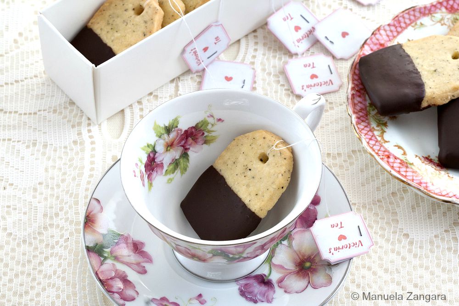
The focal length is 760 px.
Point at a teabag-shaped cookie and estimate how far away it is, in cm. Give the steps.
Location: (239, 187)
Opposite edges: (197, 233), (281, 141)
Size in the image = √((281 - 197)² + (233 - 141)²) = 125 px
Physical size ≈ 6.1 cm
Distance = focal length × physical size / size in the image = 760 × 6.1 / 125 = 37.1 cm
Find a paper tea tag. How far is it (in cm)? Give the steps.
Location: (341, 237)
Opposite edges: (313, 237), (370, 236)
Size in the image = √((370 - 313)² + (237 - 236)²) = 57 px
Physical size ≈ 2.8 cm
Distance = focal length × physical size / size in the image = 760 × 2.8 / 57 = 37.3 cm
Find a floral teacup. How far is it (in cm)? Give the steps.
Location: (194, 151)
Opposite edges: (137, 211), (324, 107)
Size in the image = √((324 - 137)² + (211 - 107)²) = 214 px
Physical size ≈ 10.4 cm
Distance = focal length × physical size / size in the image = 760 × 10.4 / 214 = 36.9 cm
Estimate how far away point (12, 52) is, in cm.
47.8
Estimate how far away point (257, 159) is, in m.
0.371
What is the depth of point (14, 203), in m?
0.419
